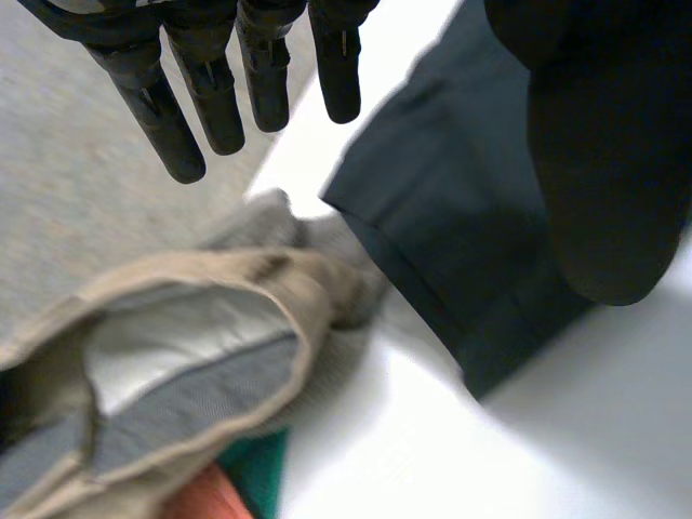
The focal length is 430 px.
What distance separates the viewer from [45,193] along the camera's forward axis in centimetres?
55.1

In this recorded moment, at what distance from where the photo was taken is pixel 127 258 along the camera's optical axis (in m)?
0.61

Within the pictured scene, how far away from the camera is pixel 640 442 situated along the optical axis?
14.6 cm

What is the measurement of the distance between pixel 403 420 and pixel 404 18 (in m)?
0.43

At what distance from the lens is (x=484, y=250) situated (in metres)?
0.21

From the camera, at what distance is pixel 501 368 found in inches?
7.35

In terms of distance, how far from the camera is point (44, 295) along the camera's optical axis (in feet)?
1.88

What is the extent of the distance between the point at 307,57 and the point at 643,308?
0.64 m

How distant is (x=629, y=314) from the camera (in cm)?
16.2

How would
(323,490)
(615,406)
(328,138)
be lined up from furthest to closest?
(328,138) > (323,490) > (615,406)

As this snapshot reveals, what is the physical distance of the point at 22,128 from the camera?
527 millimetres

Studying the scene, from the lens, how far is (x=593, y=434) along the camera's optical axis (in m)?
0.15

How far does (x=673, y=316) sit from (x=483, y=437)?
0.09 m

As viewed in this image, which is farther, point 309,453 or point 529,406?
point 309,453

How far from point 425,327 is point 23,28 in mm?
606

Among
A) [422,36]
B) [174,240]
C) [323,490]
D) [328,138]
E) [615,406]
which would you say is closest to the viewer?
[615,406]

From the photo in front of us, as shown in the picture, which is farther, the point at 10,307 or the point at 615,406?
the point at 10,307

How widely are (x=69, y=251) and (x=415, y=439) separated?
0.56 m

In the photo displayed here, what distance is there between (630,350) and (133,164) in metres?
0.62

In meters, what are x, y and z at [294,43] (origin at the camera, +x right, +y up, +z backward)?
(-0.082, 0.343, -0.660)

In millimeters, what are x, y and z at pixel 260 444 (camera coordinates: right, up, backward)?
(-57, -119, -278)

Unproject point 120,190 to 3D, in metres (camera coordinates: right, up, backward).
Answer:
(-0.317, 0.101, -0.590)

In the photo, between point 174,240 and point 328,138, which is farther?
point 174,240
